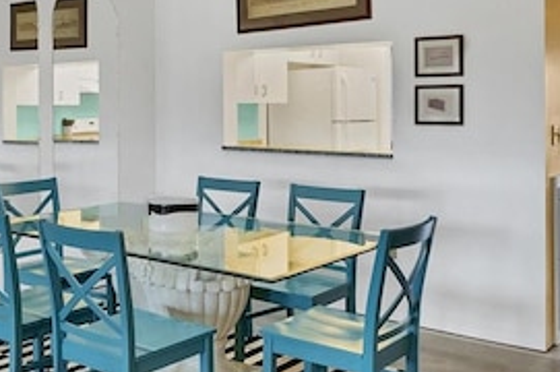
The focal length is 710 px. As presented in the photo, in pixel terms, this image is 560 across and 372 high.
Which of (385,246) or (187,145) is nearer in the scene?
(385,246)

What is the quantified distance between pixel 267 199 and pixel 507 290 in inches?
64.7

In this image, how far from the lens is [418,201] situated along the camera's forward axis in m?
4.53

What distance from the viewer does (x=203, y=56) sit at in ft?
17.4

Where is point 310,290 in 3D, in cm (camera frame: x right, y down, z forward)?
(13, 48, 343)

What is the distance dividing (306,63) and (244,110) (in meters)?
0.61

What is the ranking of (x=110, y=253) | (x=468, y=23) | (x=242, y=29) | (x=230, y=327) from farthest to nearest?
(x=242, y=29), (x=468, y=23), (x=230, y=327), (x=110, y=253)

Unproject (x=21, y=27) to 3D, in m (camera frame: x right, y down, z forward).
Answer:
(-1.74, -1.06, 4.54)

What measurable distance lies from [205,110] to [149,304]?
221cm

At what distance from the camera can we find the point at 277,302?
11.2 ft

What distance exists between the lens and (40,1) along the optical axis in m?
4.60

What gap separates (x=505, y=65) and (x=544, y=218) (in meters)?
0.86

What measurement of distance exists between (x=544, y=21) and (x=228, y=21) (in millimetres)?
2141

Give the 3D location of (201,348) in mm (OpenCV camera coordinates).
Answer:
(-317, 630, 2841)

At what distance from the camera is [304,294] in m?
3.37

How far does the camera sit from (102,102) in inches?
203

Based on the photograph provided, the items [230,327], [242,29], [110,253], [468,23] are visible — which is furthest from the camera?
[242,29]

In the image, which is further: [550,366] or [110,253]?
[550,366]

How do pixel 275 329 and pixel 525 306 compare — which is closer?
pixel 275 329

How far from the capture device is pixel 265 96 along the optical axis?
16.7 feet

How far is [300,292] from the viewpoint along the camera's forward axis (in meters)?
3.40

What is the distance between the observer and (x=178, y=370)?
3301 mm

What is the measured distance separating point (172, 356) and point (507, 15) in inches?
107
